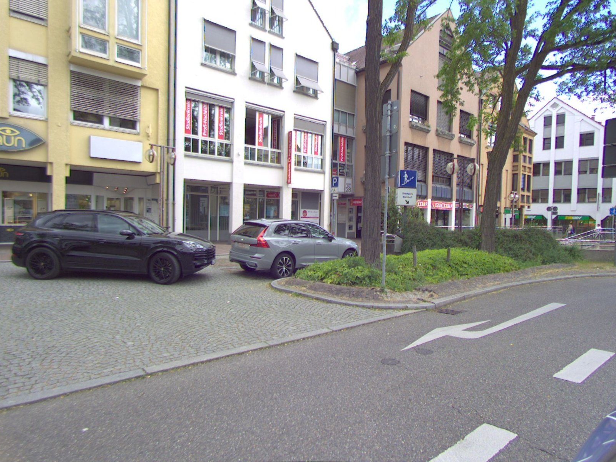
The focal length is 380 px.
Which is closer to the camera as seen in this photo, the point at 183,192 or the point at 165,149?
the point at 165,149

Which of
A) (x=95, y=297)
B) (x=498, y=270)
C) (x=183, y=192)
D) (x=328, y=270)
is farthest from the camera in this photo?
(x=183, y=192)

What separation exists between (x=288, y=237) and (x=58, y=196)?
31.3 feet

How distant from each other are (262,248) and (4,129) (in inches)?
409

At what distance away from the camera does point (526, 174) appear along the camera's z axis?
34873mm

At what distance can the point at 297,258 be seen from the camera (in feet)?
37.0

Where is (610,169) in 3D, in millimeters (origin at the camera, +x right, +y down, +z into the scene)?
(12119, -2359, 15160)

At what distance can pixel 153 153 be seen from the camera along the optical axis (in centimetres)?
1429

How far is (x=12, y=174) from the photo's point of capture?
1549 cm

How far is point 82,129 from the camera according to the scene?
14.9 m

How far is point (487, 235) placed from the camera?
13.0 m

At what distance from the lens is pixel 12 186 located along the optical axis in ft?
51.1

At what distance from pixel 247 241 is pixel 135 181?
10.4 m

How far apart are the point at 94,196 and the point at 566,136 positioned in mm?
51864

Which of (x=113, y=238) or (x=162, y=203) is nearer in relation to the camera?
(x=113, y=238)

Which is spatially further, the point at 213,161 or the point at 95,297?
the point at 213,161

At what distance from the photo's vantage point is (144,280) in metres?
9.73

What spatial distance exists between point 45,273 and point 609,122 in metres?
20.1

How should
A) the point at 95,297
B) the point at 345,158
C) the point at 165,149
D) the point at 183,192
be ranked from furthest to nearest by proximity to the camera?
1. the point at 345,158
2. the point at 183,192
3. the point at 165,149
4. the point at 95,297

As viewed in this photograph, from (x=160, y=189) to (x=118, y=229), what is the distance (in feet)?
15.2

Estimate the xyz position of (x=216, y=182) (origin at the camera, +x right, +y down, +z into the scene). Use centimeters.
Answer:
(-490, -248, 2047)

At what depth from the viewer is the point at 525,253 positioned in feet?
47.5

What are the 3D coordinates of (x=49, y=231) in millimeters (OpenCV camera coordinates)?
(-6260, 20, 9315)
